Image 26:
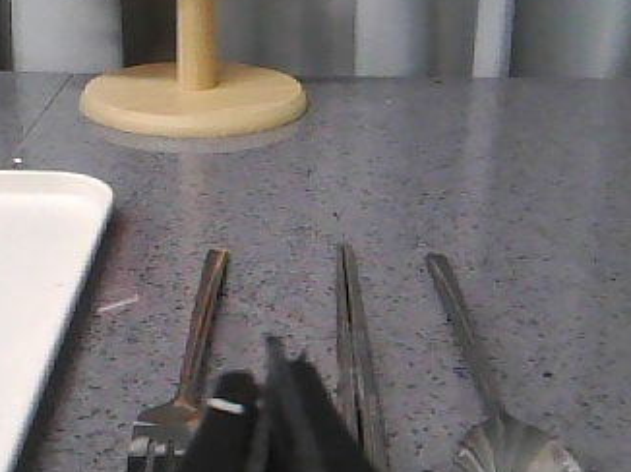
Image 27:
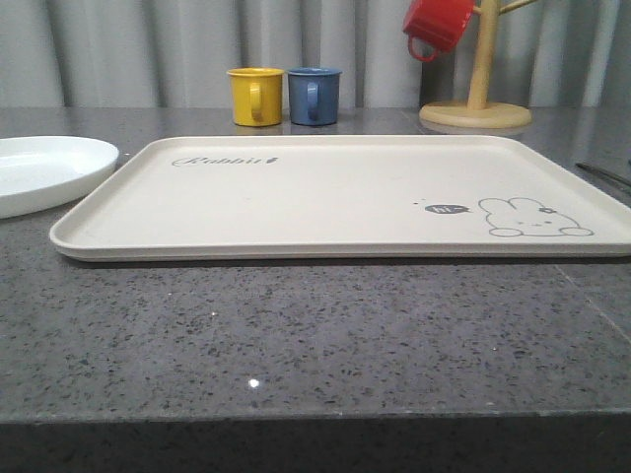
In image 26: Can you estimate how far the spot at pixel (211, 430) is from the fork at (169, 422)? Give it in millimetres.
That's roughly 190 mm.

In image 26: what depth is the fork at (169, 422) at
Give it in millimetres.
The depth is 280 mm.

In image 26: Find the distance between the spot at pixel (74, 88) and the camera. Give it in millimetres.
I'd estimate 655 mm.

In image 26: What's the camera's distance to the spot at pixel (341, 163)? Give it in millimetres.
Somewhere near 530 mm.

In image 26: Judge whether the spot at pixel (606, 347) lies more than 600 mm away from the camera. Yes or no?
no

